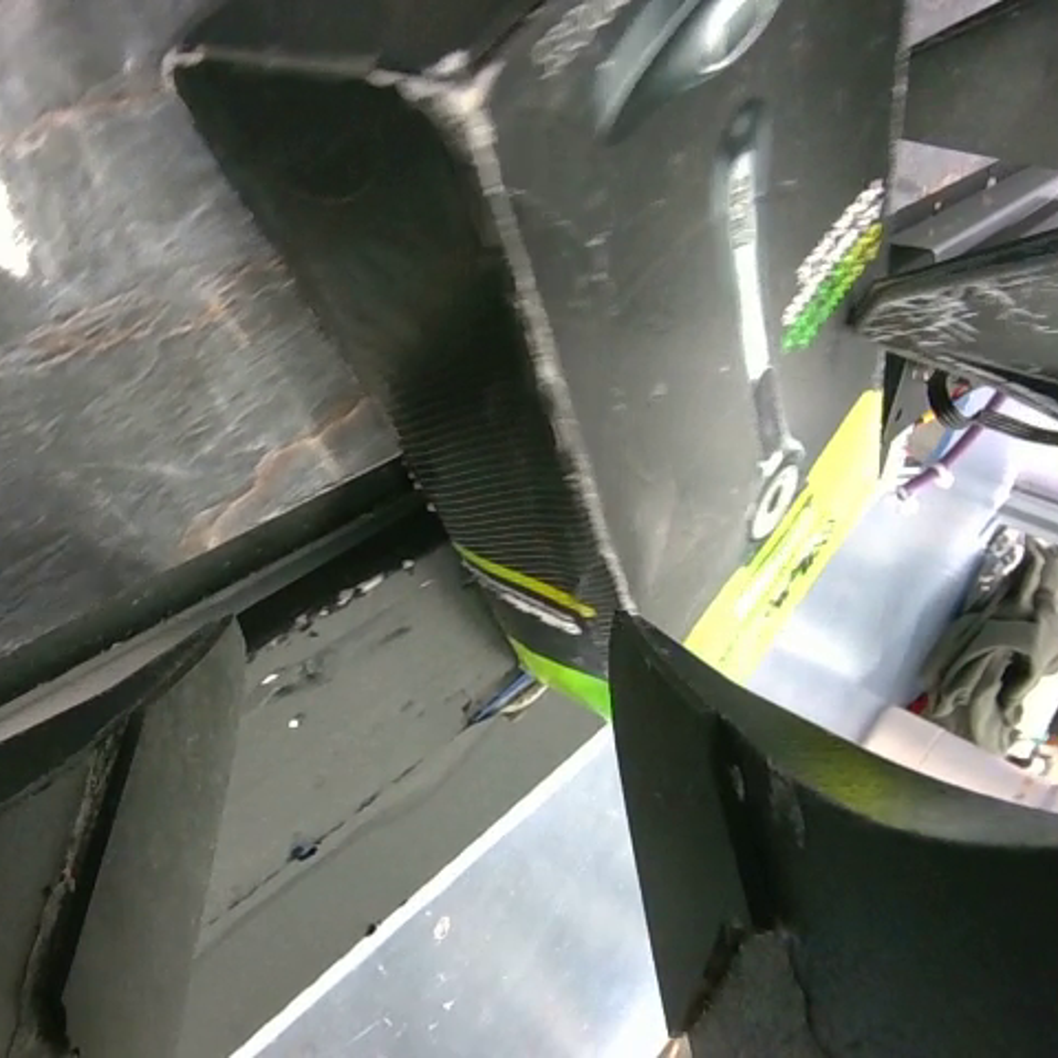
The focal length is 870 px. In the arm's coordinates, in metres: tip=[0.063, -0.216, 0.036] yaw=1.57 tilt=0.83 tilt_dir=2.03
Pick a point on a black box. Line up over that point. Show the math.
Black box: at (580, 230)
Spot straight below the gripper: (291, 554)
Error right in the image ≈ 0.007 m
Error up in the image ≈ 0.070 m
Image right, in the arm's axes = (cos(yaw), sin(yaw)) = (cos(1.57), sin(1.57)) = (0.001, 1.000)
Image up, in the arm's axes = (-sin(yaw), cos(yaw)) = (-1.000, 0.001)
Move = error right × image right + error up × image up = 0.007 × (0.001, 1.000) + 0.070 × (-1.000, 0.001) = (-0.070, 0.007) m
Goal = tip + move = (0.063, -0.216) + (-0.070, 0.007) = (-0.007, -0.209) m
Length of the move = √((-0.070)² + 0.007²) = 0.070 m
Lined up before moving (within 0.02 m)? 0.070 ≥ 0.02, so no
